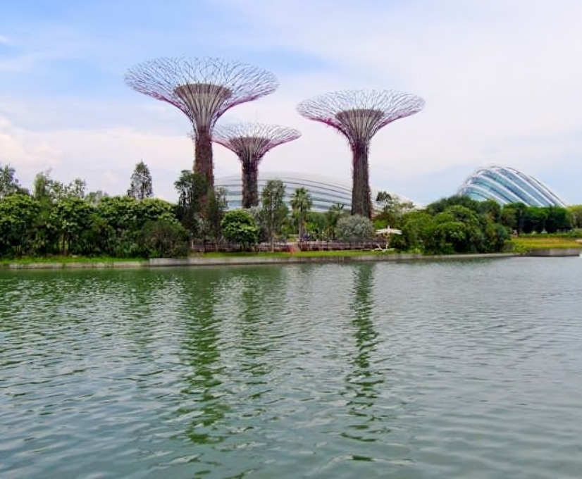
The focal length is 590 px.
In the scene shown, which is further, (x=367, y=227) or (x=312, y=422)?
(x=367, y=227)

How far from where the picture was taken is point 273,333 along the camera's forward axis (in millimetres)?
18047

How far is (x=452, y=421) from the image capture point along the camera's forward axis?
31.6 feet

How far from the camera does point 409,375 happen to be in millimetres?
12695

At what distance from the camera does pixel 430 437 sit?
29.2 feet

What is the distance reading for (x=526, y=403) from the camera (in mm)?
10547

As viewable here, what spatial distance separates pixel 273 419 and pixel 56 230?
5469 centimetres

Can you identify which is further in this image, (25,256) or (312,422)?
(25,256)

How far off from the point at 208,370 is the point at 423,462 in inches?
255

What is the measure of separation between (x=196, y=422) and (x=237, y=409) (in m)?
0.93

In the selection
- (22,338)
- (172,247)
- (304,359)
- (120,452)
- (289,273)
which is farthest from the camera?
(172,247)

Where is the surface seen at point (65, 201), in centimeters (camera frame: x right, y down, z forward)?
(-2322, -389, 6056)

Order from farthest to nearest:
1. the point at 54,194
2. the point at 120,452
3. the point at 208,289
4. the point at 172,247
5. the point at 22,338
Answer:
the point at 54,194
the point at 172,247
the point at 208,289
the point at 22,338
the point at 120,452

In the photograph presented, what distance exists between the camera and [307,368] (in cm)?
1341

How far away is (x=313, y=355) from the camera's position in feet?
48.6

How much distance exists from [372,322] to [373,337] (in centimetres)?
277

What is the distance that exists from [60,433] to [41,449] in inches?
25.6

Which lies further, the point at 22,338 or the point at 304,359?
the point at 22,338

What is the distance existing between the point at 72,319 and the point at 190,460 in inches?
578

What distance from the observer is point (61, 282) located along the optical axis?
38.8 meters

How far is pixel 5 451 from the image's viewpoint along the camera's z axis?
8625mm

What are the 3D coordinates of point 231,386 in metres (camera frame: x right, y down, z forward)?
(-1.22, 3.01, 12.04)

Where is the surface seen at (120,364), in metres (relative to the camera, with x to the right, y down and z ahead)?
(-4.07, 2.99, 14.05)
